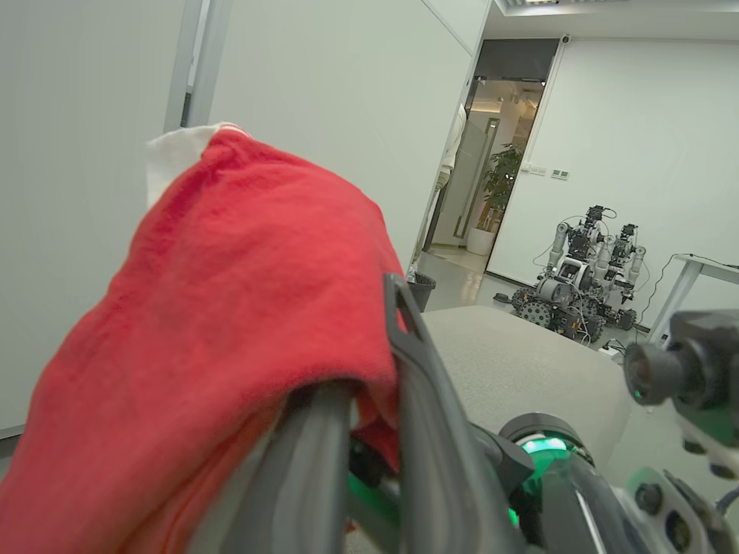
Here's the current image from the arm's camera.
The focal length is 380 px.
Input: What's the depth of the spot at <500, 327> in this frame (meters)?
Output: It's about 1.068 meters away.
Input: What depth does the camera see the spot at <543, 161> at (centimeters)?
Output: That's 387.6 centimeters.
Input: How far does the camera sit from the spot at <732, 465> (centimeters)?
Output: Approximately 9.3 centimeters.
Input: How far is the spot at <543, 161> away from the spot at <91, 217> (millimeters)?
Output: That's roughly 4122 millimeters.
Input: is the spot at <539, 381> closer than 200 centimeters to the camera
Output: Yep.
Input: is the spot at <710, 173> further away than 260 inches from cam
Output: Nope.
